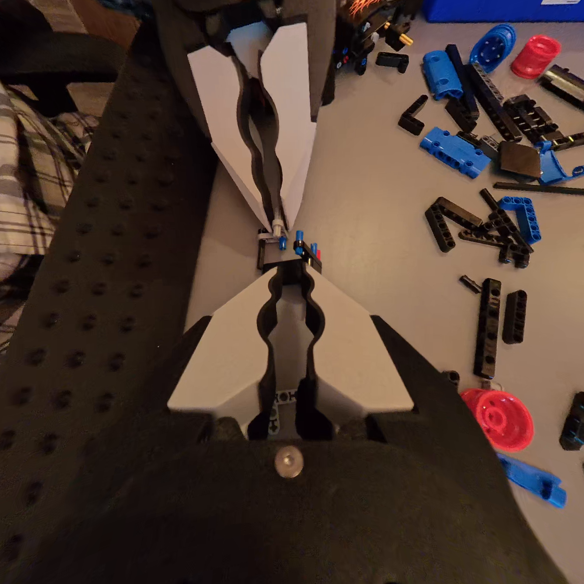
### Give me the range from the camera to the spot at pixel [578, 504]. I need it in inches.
5.5 inches.

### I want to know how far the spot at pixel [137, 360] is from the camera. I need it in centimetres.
14.4 centimetres.

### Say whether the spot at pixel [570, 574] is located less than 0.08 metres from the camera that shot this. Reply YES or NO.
NO.

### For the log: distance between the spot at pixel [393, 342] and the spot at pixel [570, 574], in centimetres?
18.1 centimetres.

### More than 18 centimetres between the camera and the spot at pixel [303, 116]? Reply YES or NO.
NO.

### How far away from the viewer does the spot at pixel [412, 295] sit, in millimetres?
179 millimetres.

